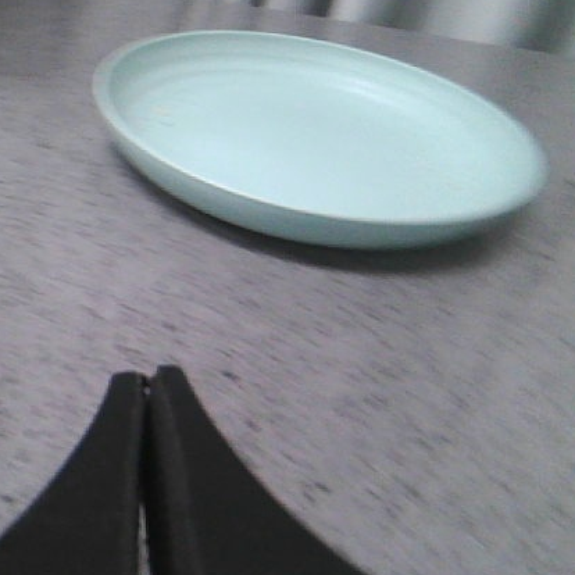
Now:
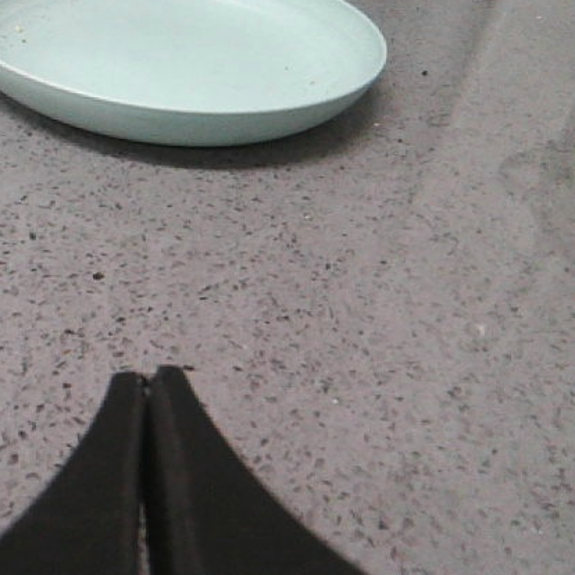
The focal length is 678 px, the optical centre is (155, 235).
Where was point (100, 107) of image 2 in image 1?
[242, 203]
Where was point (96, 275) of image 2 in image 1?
[226, 373]
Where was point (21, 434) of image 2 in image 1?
hidden
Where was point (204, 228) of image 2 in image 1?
[336, 332]
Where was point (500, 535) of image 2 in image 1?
out of view
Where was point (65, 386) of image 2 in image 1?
hidden
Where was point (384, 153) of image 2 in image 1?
[531, 271]
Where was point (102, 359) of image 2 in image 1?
hidden
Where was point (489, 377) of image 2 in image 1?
out of view
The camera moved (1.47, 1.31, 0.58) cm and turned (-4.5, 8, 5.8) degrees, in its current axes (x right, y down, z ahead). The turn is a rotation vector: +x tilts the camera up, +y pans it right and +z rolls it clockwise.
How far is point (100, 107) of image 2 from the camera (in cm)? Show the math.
Same point in image 1: (242, 203)
Lens distortion: small
Corrected for the turn = (242, 203) rotated by (4.5, -8, -5.8) degrees = (141, 146)
Parallax in x = 141 - 100 = 41 px
Pixels from centre = 141 - 155 = -14 px
Depth = (focal length * move right - pixels from centre * move ahead) / parallax = (678 * 1.47 - (-14) * 0.58) / 41 = (996.66 - (-8.12)) / 41 = 1004.78 / 41 = 24.5 cm
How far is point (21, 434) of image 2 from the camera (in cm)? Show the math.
Same point in image 1: hidden, so can't triangulate
Depth by eye ≈ 15.8 cm
